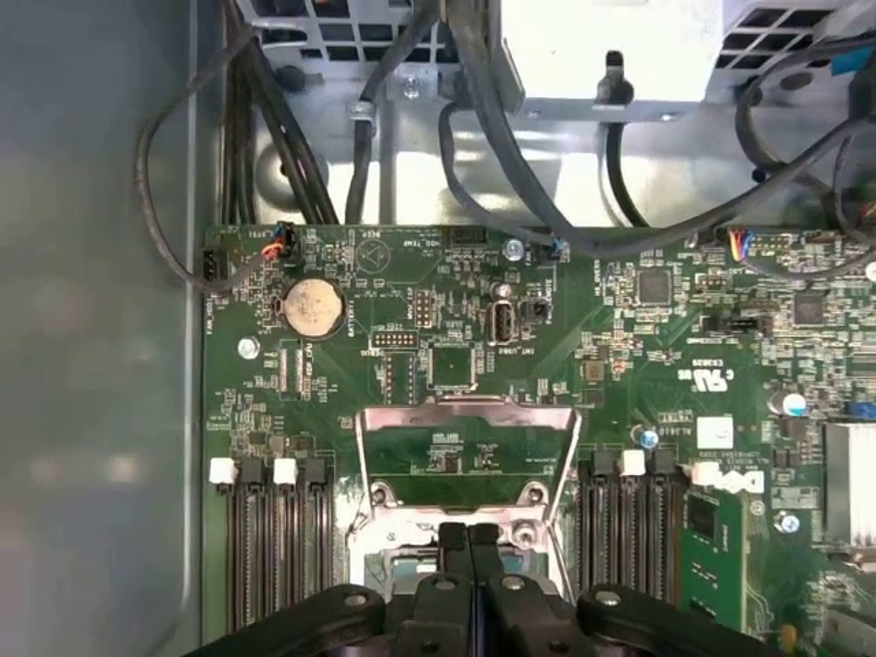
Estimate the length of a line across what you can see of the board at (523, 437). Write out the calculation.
Real size ≈ 22.4 cm
Opposite edges: (204, 429), (822, 445)
Size in the image = √((822 - 204)² + (445 - 429)²) = 618 px
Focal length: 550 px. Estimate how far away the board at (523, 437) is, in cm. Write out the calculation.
Depth = focal length · real size / size in the image = 550 · 22.4 / 618 = 19.9 cm
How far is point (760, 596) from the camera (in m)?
0.195
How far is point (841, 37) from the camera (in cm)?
18.2
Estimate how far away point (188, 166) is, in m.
0.184
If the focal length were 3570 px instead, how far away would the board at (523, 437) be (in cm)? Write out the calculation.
Depth = focal length · real size / size in the image = 3570 · 22.4 / 618 = 129.4 cm
